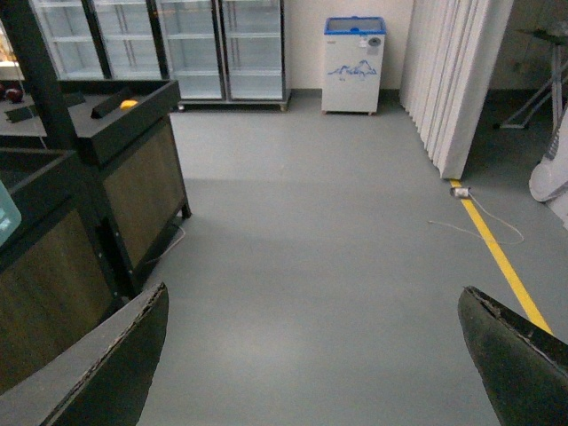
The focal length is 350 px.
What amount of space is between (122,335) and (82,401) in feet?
0.048

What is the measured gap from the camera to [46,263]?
91.5 cm

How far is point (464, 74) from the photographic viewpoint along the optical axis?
5.924 ft

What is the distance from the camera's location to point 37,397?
0.199 feet

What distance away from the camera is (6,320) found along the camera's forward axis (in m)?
0.808

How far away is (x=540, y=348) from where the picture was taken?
0.241ft

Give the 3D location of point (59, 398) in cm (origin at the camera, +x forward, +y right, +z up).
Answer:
(6.0, -3.8, -3.1)

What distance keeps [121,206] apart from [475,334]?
1282mm

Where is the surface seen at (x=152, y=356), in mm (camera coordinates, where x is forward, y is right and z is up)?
(89, -33, -35)

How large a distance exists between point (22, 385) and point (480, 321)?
3.96 inches

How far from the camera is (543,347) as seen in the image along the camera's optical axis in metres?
0.074

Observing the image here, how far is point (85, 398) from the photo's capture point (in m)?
0.065

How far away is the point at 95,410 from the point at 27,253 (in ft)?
3.240

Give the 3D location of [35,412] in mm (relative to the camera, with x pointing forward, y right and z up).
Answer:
(57, -41, -32)

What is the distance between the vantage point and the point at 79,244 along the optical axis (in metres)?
1.037

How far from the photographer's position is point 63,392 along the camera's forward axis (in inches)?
2.41
